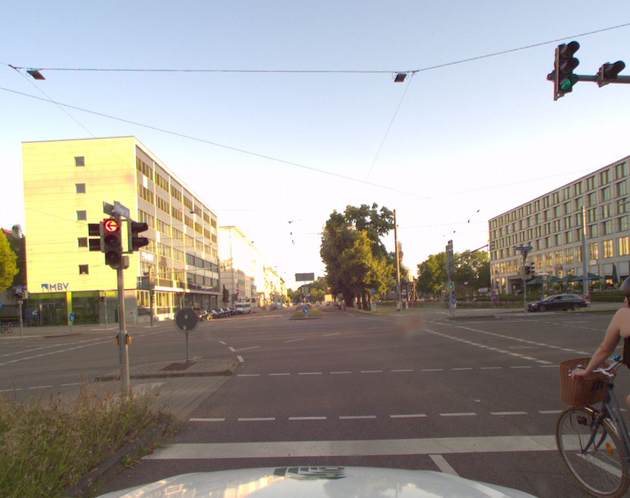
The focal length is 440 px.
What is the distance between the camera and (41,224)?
53.5m

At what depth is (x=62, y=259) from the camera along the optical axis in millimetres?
52915

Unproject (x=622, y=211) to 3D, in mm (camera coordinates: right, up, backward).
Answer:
(51855, 5861, -76398)

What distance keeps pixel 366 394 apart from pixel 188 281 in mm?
71724

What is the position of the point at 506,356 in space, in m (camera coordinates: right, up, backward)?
(5.18, -2.88, -11.68)

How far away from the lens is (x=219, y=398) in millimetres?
7028

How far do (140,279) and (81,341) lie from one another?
23.9 m

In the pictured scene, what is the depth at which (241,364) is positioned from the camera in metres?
11.1

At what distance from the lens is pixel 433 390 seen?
7.44 meters

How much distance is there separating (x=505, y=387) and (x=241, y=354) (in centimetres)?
837

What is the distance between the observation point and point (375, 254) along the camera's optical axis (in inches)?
2409

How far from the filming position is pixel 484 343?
14.9 metres

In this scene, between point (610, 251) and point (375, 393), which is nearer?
point (375, 393)

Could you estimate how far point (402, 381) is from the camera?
8302mm

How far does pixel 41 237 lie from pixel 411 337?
5218 centimetres

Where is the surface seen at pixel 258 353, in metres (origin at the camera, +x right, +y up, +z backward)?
(-1.80, -3.31, -13.61)

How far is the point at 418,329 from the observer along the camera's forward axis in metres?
20.8

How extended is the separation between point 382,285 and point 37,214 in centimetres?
4412

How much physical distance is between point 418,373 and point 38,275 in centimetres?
5667

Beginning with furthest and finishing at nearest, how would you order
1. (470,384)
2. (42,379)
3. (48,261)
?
(48,261)
(42,379)
(470,384)

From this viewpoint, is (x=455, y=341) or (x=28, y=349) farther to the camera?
(x=28, y=349)

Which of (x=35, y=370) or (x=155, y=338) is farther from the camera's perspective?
(x=155, y=338)

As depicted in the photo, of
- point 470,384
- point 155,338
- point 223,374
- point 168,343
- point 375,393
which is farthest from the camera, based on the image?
point 155,338
